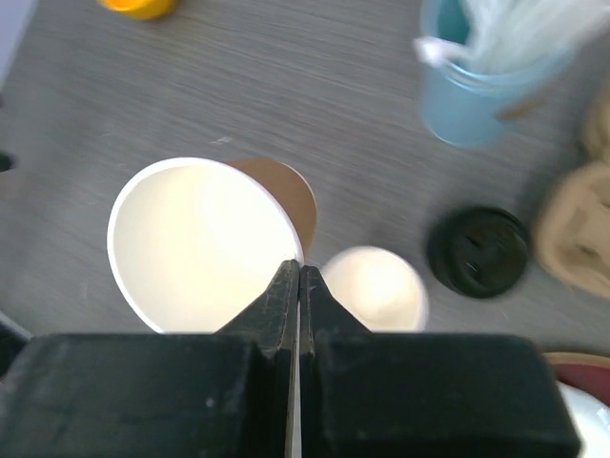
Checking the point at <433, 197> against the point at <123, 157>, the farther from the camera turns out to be the point at <123, 157>.
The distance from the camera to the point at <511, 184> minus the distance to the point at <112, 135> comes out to -14.4 cm.
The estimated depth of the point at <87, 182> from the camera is 54.3 cm.
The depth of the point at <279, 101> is 47.3 cm.
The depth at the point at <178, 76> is 51.7 cm.
